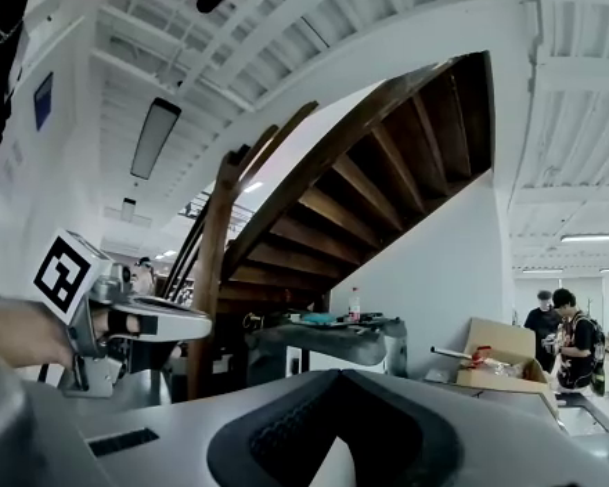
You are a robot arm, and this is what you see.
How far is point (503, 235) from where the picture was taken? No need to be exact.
Point (503, 235) sits about 142 centimeters away.
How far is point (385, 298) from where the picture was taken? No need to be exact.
Point (385, 298) sits about 192 centimeters away.
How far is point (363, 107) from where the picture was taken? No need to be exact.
Point (363, 107) sits about 99 centimeters away.
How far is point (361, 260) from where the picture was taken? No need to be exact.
Point (361, 260) sits about 211 centimeters away.
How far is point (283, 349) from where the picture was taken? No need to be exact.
Point (283, 349) sits about 87 centimeters away.
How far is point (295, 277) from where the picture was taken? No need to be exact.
Point (295, 277) sits about 204 centimeters away.
